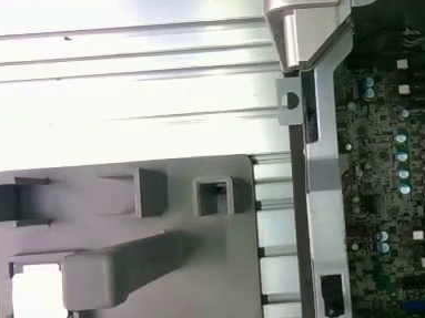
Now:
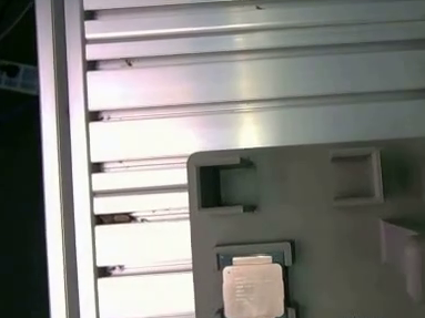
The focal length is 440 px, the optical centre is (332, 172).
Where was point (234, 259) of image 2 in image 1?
[25, 268]
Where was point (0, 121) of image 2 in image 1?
out of view
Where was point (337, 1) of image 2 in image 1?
[134, 33]
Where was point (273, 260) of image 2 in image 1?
[59, 268]
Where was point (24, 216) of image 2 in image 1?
out of view
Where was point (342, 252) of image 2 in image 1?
hidden
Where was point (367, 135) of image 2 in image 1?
[157, 155]
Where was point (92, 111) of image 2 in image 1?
out of view
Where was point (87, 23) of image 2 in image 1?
out of view
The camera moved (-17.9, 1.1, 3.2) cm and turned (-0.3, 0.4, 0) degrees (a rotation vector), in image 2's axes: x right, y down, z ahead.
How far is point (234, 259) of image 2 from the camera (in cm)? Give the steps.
In image 1: (25, 268)
Lens distortion: too large to triangulate
Depth ≈ 31.3 cm
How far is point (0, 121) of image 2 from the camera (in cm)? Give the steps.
In image 1: out of view, so can't triangulate
Depth ≈ 111.1 cm
